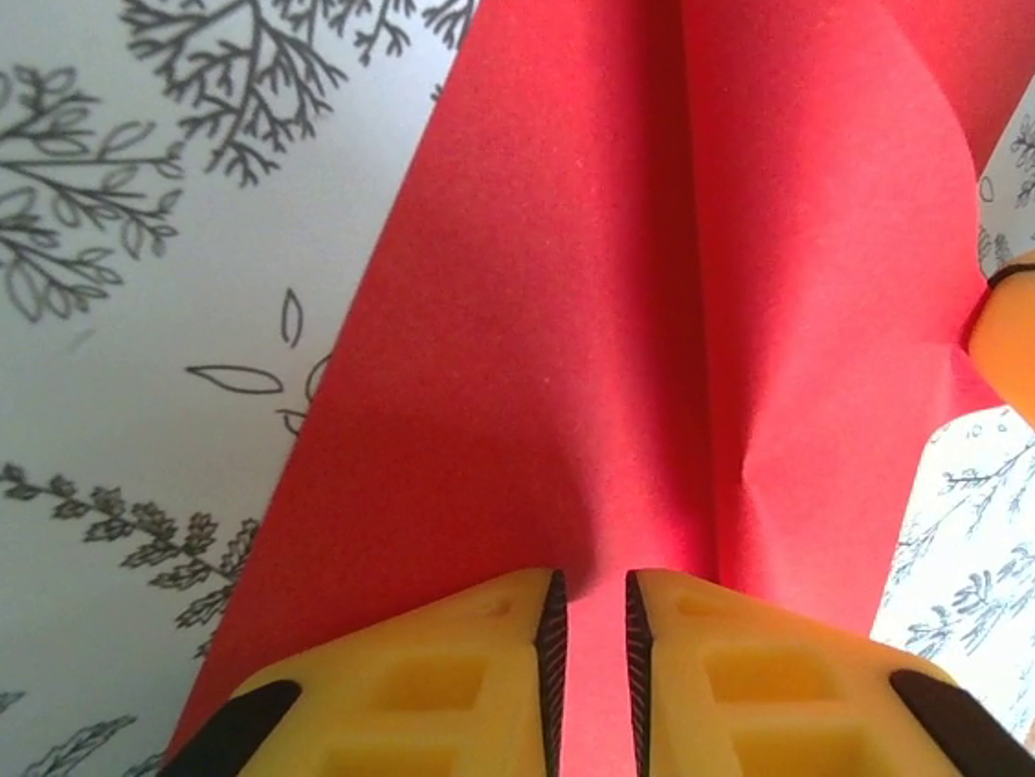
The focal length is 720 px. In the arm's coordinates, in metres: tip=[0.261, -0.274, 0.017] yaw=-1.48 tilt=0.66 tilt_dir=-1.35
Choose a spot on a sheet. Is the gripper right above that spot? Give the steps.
Sheet: pixel (577, 263)
Where the gripper would land: (584, 589)
Gap right in the image ~ 0.000 m
Gap up in the image ~ 0.045 m
Image right, in the arm's axes = (cos(yaw), sin(yaw)) = (cos(-1.48), sin(-1.48)) = (0.091, -0.996)
Image up, in the arm's axes = (-sin(yaw), cos(yaw)) = (0.996, 0.091)
Move = gap right * image right + gap up * image up = 0.000 * (0.091, -0.996) + 0.045 * (0.996, 0.091) = (0.045, 0.004) m
Target = tip + move = (0.261, -0.274) + (0.045, 0.004) = (0.306, -0.270) m
Length of the move = sqrt(0.045**2 + 0.004**2) = 0.045 m
Lined up (within 0.02 m)? 0.045 >= 0.02, so no
